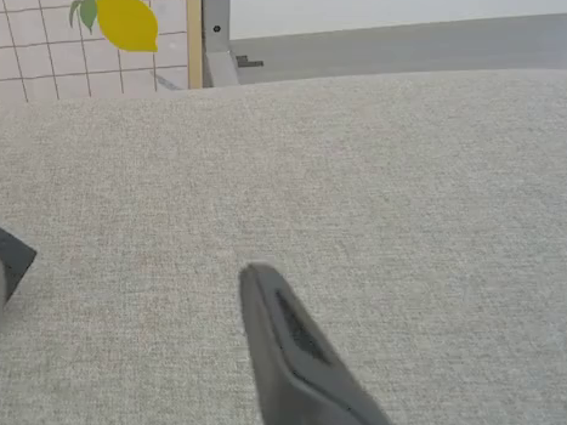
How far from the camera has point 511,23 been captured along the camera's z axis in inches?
44.02

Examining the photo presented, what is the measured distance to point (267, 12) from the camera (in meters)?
1.018

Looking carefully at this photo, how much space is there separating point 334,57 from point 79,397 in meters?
0.976

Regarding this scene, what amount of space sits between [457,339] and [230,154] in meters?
0.134

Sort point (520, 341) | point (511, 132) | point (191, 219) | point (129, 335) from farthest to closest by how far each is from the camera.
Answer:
1. point (511, 132)
2. point (191, 219)
3. point (520, 341)
4. point (129, 335)

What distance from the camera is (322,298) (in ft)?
0.762

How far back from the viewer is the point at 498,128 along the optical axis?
34.5 centimetres

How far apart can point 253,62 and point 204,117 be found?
765mm

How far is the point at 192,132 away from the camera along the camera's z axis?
32.1cm

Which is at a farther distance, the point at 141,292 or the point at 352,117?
the point at 352,117

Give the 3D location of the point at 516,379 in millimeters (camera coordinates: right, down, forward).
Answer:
(72, 54, 220)

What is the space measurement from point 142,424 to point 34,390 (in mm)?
38

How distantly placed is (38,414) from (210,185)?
137 mm

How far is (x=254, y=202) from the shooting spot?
0.273 metres

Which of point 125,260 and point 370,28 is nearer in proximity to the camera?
point 125,260

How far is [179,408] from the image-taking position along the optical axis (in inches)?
7.41

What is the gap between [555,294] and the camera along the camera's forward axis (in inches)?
9.98

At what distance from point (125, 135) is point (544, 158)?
20.1 centimetres

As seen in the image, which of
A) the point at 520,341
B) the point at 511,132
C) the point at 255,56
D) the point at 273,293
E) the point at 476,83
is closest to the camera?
the point at 273,293

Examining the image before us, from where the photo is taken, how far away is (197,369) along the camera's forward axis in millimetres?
200

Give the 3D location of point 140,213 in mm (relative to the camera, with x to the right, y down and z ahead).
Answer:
(-62, 0, 260)

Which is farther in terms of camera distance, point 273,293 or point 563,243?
point 563,243

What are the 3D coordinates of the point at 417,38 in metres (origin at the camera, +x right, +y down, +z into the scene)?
(0.210, -0.289, 1.102)
